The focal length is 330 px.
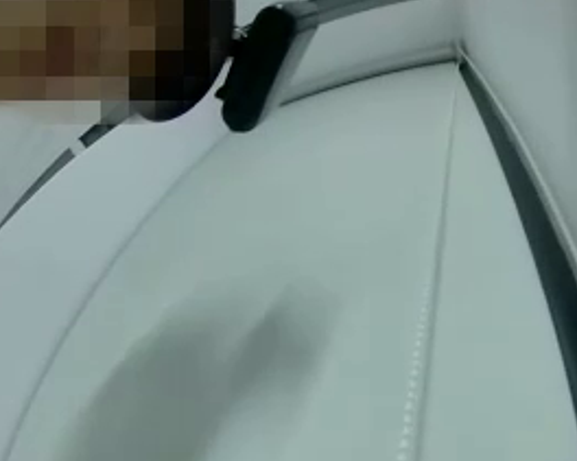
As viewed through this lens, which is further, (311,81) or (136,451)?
(311,81)

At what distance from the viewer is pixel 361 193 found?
1.448 ft

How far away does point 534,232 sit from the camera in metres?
0.27

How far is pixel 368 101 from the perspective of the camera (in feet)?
2.73

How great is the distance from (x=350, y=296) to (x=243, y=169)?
519mm

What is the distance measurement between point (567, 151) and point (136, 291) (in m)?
0.57

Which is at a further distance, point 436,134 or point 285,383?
point 436,134

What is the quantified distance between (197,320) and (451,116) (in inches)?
20.59

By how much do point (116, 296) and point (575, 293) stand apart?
63.5 cm

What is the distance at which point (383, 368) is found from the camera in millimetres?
214

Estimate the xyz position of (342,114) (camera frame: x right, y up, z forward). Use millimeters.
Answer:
(113, 273, 812)

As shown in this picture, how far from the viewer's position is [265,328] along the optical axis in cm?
30.8

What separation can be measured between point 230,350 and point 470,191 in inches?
12.13

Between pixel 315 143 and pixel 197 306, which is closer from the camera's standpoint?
pixel 197 306

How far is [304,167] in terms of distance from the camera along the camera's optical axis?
605 millimetres

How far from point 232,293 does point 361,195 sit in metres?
0.20

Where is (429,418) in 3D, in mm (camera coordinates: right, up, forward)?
(83, -113, 166)

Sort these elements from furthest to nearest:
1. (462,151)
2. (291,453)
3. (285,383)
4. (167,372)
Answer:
1. (462,151)
2. (167,372)
3. (285,383)
4. (291,453)

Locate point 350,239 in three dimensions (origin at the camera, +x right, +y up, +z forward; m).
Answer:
(0.066, -0.008, 0.365)

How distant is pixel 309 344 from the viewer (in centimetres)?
26.7

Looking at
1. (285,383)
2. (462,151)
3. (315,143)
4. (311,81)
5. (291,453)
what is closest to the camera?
(291,453)

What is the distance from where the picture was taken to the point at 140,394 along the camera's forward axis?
32.6 cm

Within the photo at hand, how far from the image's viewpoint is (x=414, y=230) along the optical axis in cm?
33.0
